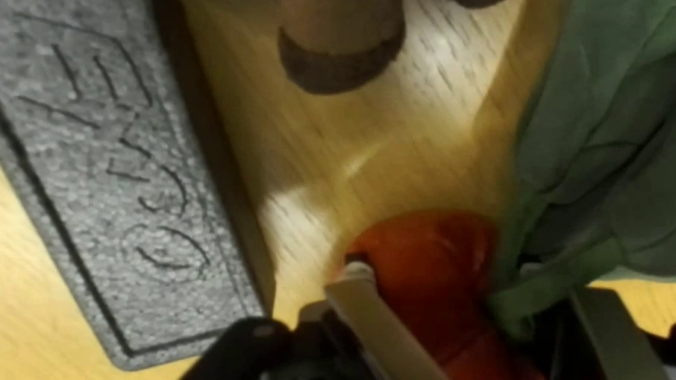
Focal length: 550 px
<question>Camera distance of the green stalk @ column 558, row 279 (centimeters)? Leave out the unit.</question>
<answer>13.2</answer>
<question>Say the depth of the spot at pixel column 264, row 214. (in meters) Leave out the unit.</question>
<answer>0.176</answer>
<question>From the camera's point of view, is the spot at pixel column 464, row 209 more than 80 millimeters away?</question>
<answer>Yes.</answer>
